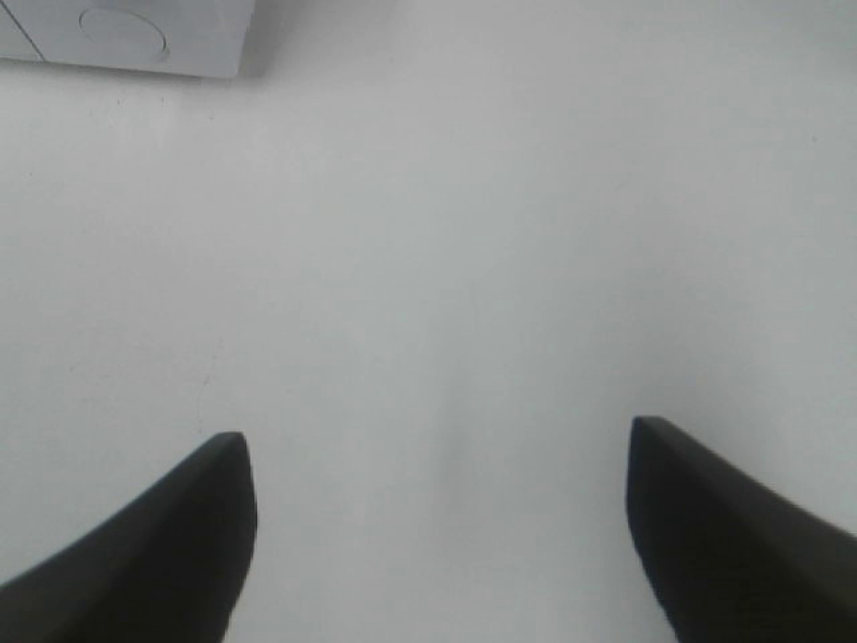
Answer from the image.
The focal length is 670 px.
[request] Sweeping your eyes across from the left edge, would the microwave at (170, 36) be seen before or after the midpoint?
(a) after
(b) before
[reply] (b) before
[request] Which side should I shove the microwave at (170, 36) from, left or right, so it slides out of the frame across the more distant side edge?
(a) right
(b) left
[reply] (b) left
[request] If someone wants to set a spoon beside the round button at (126, 36) on the same side as the gripper, which side, right or left, in the camera's view should they use?
(a) right
(b) left
[reply] (a) right
